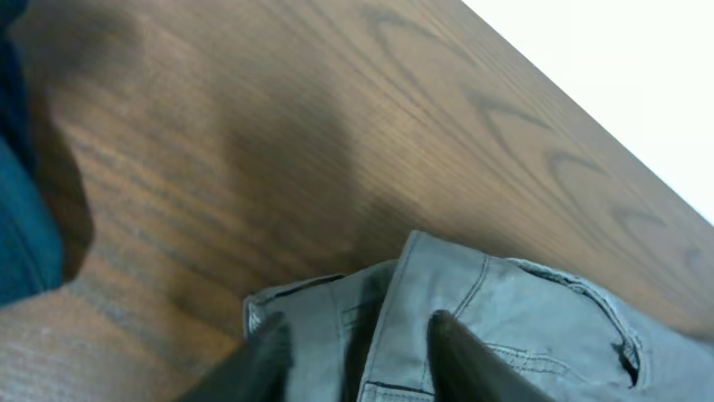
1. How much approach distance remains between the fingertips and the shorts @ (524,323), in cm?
about 9.9 centimeters
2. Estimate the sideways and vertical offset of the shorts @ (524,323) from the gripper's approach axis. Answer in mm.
104 millimeters to the right, 95 millimeters down
